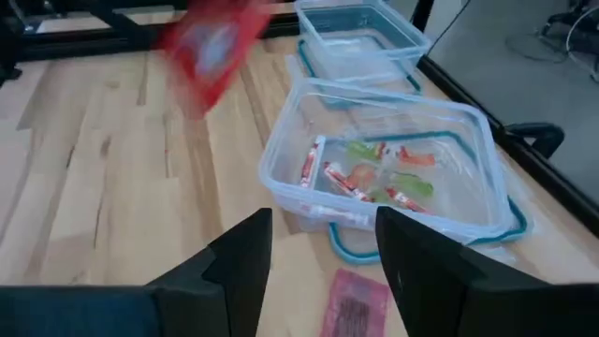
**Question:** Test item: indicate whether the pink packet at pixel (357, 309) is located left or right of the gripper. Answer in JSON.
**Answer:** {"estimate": "right"}

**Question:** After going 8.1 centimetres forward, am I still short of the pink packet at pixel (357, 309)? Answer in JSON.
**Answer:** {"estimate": true}

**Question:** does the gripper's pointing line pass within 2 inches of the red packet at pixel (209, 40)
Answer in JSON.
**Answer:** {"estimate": false}

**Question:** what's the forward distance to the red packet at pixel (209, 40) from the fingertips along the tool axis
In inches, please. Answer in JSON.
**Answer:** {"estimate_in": 3.4}

